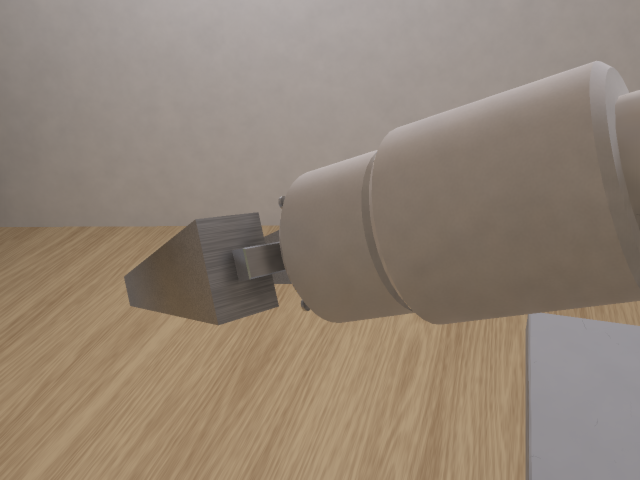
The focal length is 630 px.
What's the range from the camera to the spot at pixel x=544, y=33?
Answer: 215.9 cm
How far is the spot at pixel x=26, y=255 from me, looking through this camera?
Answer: 230.3 cm
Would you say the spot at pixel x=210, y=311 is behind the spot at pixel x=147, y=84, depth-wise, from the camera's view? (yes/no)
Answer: No
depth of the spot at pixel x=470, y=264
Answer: 18.1 cm
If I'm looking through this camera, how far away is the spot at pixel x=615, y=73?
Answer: 18.3 cm
